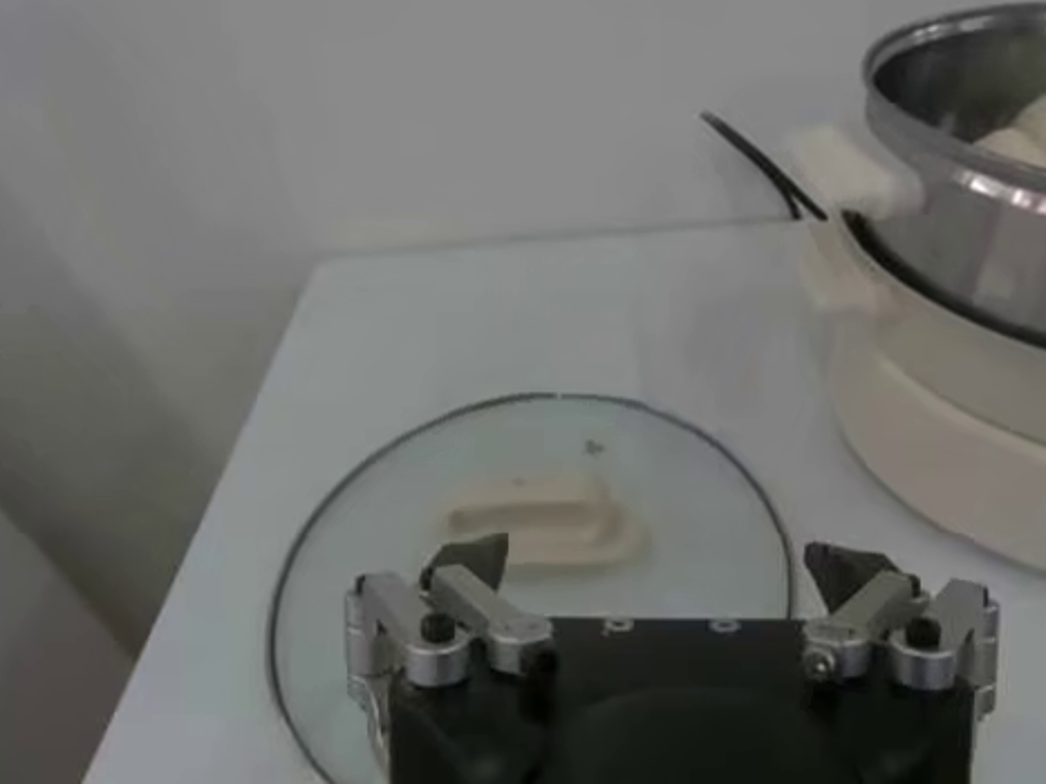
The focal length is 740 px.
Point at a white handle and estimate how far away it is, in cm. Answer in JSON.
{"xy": [863, 182], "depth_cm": 34.4}
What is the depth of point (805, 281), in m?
0.402
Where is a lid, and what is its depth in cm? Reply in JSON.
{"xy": [708, 565], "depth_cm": 40.8}
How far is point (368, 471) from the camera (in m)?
0.464
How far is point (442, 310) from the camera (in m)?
0.601
